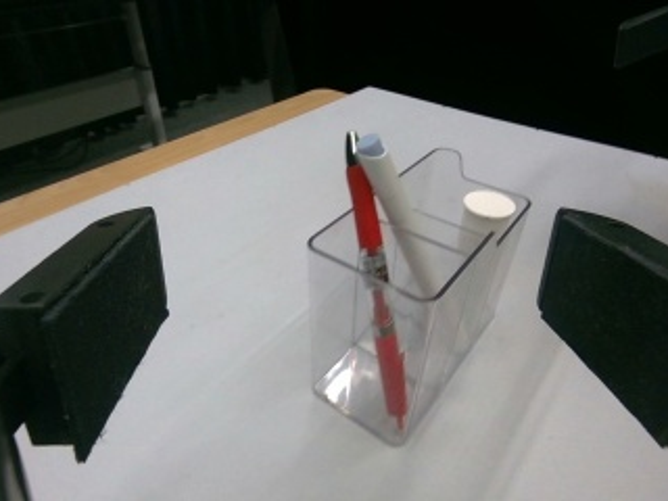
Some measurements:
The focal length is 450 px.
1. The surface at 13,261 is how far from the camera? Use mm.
346 mm.
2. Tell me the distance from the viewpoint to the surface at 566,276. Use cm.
9.6 cm.
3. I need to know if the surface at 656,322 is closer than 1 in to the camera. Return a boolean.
False
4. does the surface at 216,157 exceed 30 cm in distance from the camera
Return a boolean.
True
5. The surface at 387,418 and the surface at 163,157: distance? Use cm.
43.3 cm.
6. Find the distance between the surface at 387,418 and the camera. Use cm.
22.3 cm.
